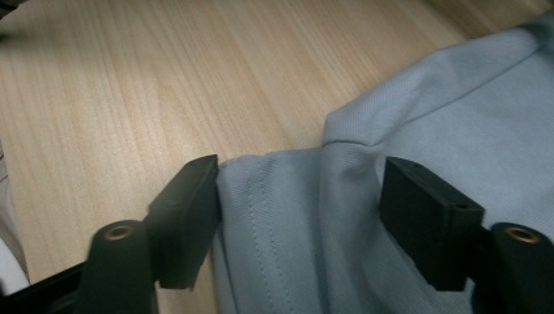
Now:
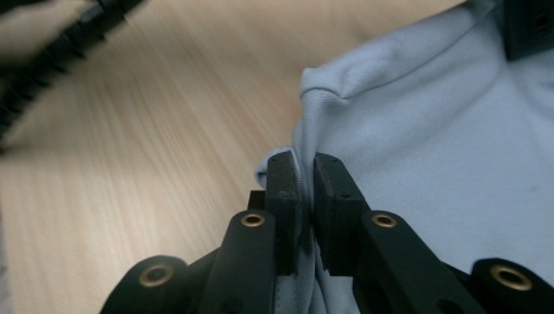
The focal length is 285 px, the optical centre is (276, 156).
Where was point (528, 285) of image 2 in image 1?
on the gripper
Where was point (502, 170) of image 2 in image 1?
out of view
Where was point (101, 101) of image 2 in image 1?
out of view
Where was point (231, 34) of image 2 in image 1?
out of view
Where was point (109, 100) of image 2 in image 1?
out of view
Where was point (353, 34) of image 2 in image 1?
out of view
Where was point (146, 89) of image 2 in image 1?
out of view
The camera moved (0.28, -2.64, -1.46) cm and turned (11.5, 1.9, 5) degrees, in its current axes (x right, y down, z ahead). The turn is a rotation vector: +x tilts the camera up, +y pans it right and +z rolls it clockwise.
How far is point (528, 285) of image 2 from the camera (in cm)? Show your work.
Same point in image 1: it moves with the camera, so can't triangulate
Depth ≈ 5.2 cm
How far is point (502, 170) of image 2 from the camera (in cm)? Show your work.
Same point in image 1: out of view, so can't triangulate
Depth ≈ 14.5 cm
